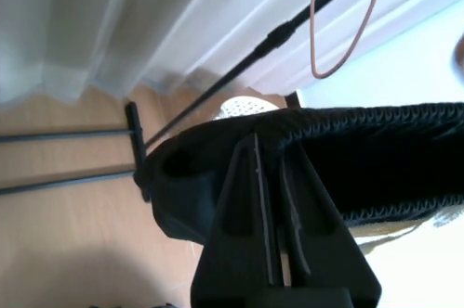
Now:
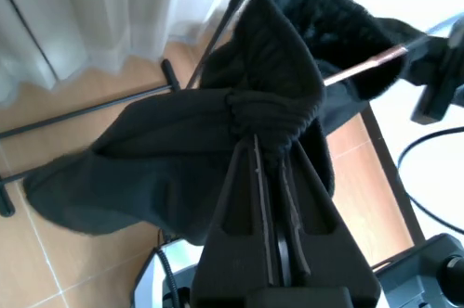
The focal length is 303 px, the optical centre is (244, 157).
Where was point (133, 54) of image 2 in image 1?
[96, 86]
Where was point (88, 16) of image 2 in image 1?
[65, 31]
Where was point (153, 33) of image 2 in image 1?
[129, 71]
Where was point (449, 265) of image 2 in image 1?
out of view
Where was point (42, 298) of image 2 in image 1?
out of view
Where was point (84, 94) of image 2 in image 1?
[23, 120]
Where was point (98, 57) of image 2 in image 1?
[55, 81]
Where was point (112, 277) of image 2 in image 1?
out of view
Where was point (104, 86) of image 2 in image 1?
[52, 116]
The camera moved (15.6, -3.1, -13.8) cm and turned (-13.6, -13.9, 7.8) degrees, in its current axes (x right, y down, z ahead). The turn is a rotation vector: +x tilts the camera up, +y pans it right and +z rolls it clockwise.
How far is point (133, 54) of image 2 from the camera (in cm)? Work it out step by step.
Match in image 1: (96, 86)
Lens distortion: small
Corrected for the turn = (96, 86) rotated by (13.6, 13.9, -7.8) degrees = (159, 31)
Parallax in x = 159 - 133 = 26 px
Pixels from centre = 159 - 244 = -85 px
Depth = (focal length · move right - pixels from centre · move ahead) / parallax = (303 · 15.6 - (-85) · (-13.8)) / 26 = (4726.8 - 1173) / 26 = 3553.8 / 26 = 136.7 cm
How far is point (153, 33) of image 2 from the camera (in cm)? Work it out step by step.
Match in image 1: (129, 71)
Lens distortion: small
Corrected for the turn = (129, 71) rotated by (13.6, 13.9, -7.8) degrees = (185, 8)
Parallax in x = 185 - 153 = 32 px
Pixels from centre = 185 - 244 = -59 px
Depth = (focal length · move right - pixels from centre · move ahead) / parallax = (303 · 15.6 - (-59) · (-13.8)) / 32 = (4726.8 - 814.2) / 32 = 3912.6 / 32 = 122.3 cm
